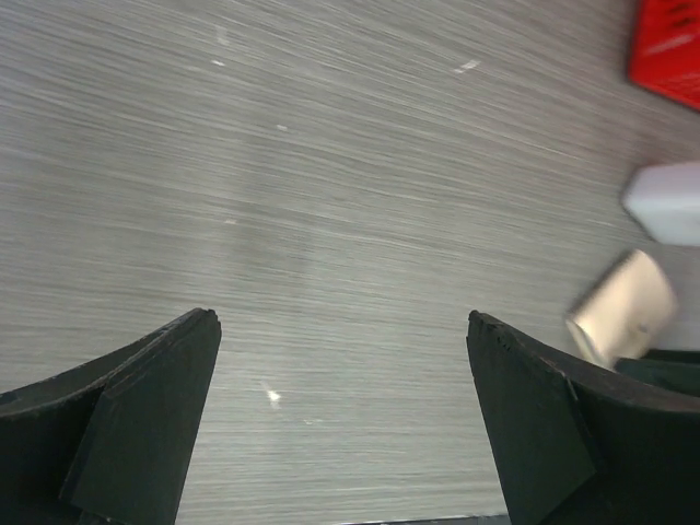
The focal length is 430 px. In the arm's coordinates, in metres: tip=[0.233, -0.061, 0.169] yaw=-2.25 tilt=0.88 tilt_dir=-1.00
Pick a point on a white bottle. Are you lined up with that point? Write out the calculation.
White bottle: at (662, 197)
Going straight down, the gripper lands at: (260, 279)
Error right in the image ~ 0.346 m
Error up in the image ~ 0.066 m
Image right, in the arm's axes = (cos(yaw), sin(yaw)) = (cos(-2.25), sin(-2.25)) = (-0.628, -0.778)
Image up, in the arm's axes = (-sin(yaw), cos(yaw)) = (0.778, -0.628)
Move = error right * image right + error up * image up = 0.346 * (-0.628, -0.778) + 0.066 * (0.778, -0.628) = (-0.166, -0.311) m
Target = tip + move = (0.233, -0.061) + (-0.166, -0.311) = (0.067, -0.372) m
Length of the move = sqrt((-0.166)**2 + (-0.311)**2) = 0.353 m
Lined up (within 0.02 m)? 0.353 >= 0.02, so no
